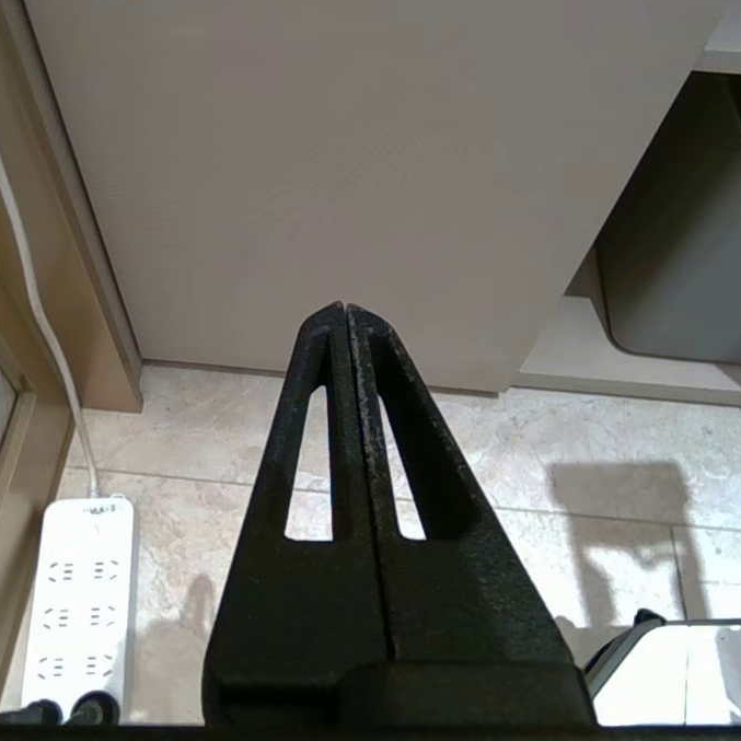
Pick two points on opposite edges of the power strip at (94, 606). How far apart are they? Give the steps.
True span ≈ 9.6 cm
Edge pixels: (31, 602), (133, 609)
Span in the image = √((133 - 31)² + (609 - 602)²) = 102 px
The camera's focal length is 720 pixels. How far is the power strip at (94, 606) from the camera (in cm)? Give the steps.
Depth = focal length × true span / span in the image = 720 × 9.6 / 102 = 67.8 cm
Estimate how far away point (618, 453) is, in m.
0.777
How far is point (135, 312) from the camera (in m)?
0.727
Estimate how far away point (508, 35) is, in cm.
42.0
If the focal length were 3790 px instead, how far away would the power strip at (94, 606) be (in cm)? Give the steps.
Depth = focal length × true span / span in the image = 3790 × 9.6 / 102 = 356.7 cm
